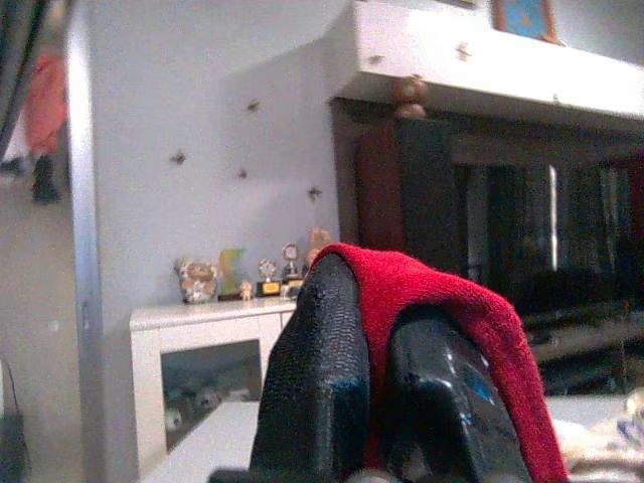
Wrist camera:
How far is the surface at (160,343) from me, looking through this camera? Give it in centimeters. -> 97.5 cm
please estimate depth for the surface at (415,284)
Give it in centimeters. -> 6.8 cm
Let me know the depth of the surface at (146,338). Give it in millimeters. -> 964 mm
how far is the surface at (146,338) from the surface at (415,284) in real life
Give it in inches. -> 40.2 in
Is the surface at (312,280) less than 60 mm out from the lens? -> No
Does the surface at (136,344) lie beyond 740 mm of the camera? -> Yes
